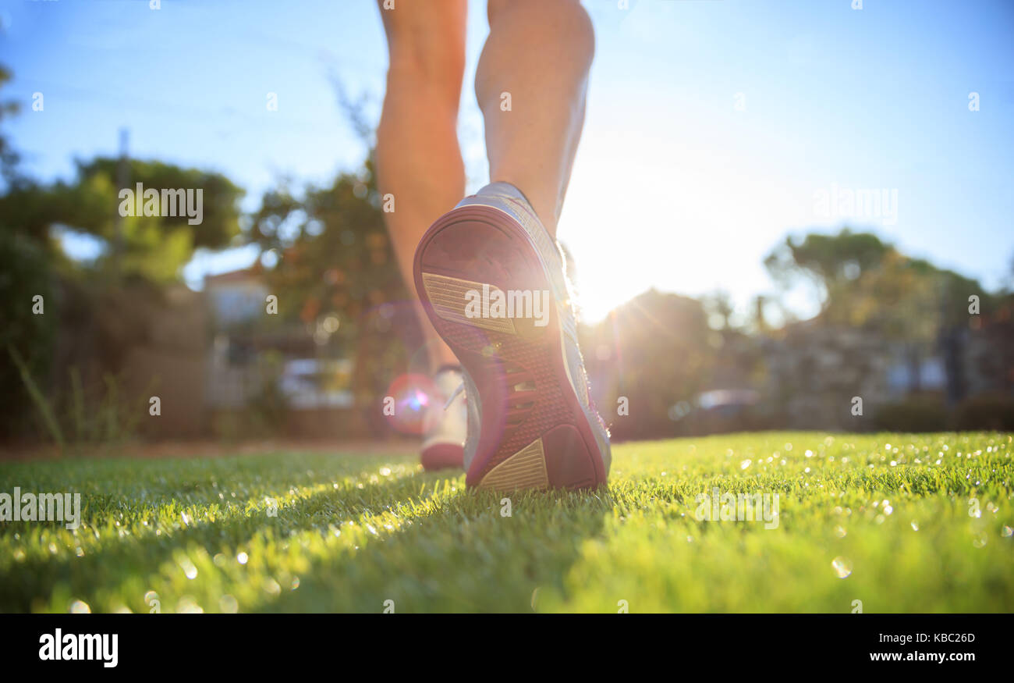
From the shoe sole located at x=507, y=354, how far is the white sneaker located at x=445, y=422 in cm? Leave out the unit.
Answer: 20.2
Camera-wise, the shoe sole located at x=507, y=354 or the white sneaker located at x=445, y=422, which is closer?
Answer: shoe sole
